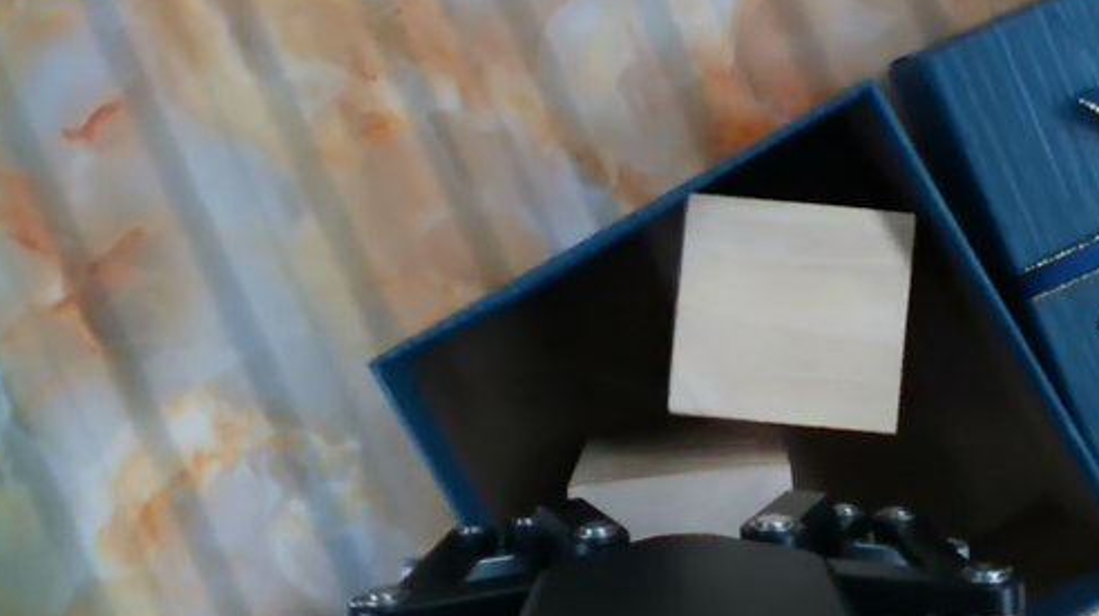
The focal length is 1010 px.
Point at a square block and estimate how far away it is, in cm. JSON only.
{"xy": [796, 275], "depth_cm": 26.3}
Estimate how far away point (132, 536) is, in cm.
32.4
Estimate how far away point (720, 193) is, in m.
0.32
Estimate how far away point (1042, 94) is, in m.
0.29
